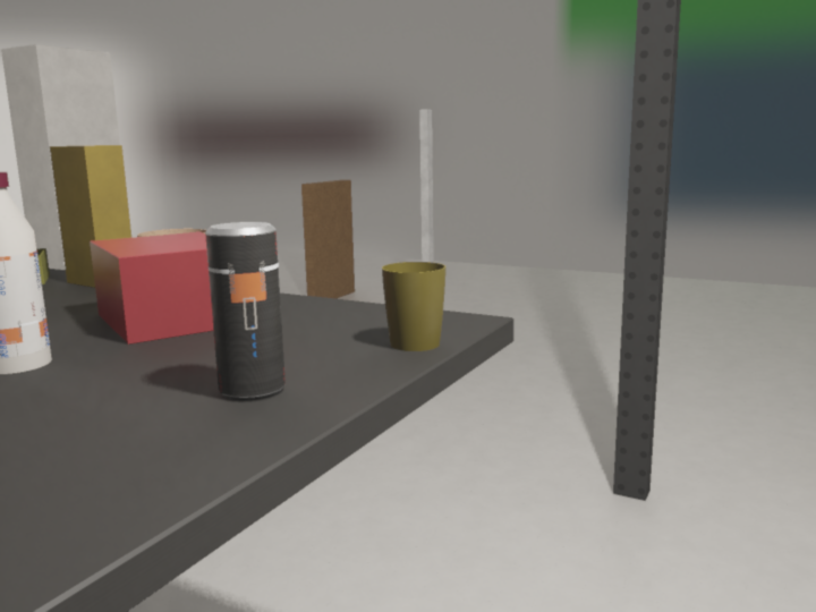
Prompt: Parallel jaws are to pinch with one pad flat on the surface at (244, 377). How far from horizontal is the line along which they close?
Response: Approximately 0°

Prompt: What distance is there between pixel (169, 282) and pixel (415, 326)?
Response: Approximately 0.262 metres

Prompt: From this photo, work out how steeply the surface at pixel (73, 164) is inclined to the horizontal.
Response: Approximately 90°

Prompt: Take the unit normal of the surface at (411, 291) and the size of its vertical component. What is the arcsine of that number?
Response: Approximately 4°

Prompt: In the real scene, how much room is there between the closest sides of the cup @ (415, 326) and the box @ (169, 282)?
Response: Approximately 0.171 metres

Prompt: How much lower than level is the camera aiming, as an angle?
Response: Approximately 13°

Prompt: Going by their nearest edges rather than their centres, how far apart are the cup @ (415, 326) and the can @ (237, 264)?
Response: Approximately 0.126 metres

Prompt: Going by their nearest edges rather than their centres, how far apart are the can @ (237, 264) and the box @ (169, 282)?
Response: Approximately 0.180 metres

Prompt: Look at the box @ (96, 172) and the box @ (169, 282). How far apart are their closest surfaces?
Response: Approximately 0.169 metres

